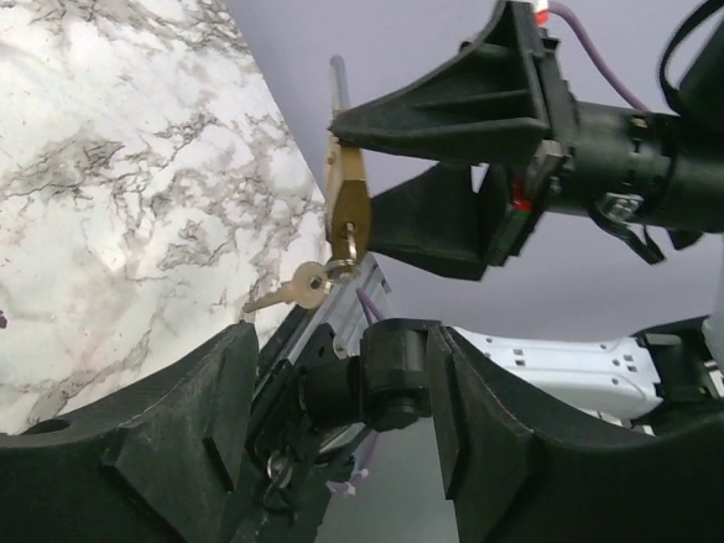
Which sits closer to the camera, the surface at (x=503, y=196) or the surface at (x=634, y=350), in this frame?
surface at (x=503, y=196)

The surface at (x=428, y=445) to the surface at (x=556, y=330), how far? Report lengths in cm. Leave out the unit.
25.6

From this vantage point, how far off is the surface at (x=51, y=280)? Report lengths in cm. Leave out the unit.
28.9

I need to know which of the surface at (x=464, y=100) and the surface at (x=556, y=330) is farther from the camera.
surface at (x=556, y=330)

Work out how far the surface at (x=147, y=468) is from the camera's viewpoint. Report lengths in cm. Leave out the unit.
7.3

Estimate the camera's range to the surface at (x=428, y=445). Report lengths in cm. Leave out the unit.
71.9

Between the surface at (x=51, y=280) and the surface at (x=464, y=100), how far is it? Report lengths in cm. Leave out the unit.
25.7

